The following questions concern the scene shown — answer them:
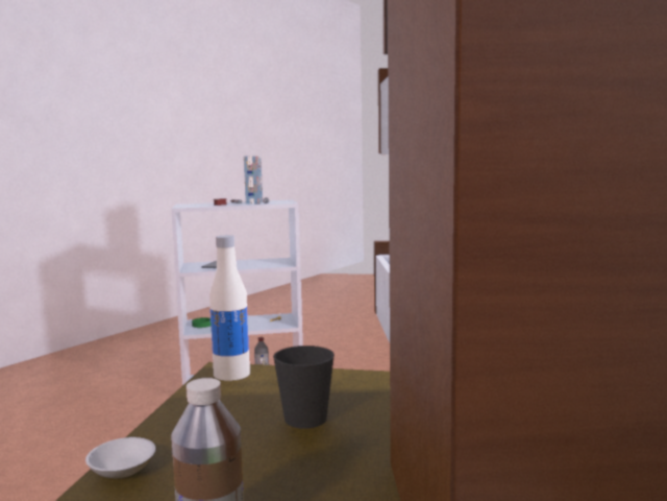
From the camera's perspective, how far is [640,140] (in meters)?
0.342

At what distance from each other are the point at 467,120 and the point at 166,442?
57.5cm

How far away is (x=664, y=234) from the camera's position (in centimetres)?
35.1

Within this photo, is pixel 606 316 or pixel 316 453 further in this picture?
pixel 316 453

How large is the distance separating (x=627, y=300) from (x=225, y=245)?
0.650m

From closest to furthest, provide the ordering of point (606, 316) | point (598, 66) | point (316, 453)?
point (598, 66) < point (606, 316) < point (316, 453)

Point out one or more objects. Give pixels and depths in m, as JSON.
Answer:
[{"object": "cup", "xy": [304, 384], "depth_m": 0.734}, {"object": "bottle", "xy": [228, 315], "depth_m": 0.905}, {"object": "bowl", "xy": [120, 457], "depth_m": 0.670}]

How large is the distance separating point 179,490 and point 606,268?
1.287 feet

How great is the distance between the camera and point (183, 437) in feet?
1.629

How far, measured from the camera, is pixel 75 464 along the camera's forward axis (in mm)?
1972

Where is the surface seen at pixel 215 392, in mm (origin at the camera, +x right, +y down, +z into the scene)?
(-106, 127, 506)

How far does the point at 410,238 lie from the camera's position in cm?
49.5

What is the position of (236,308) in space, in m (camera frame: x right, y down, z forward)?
(-0.156, 0.092, 0.908)

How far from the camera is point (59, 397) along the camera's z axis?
2558mm

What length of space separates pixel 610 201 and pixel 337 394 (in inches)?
23.35

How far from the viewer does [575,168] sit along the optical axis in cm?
34.2

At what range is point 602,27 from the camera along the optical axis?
331mm
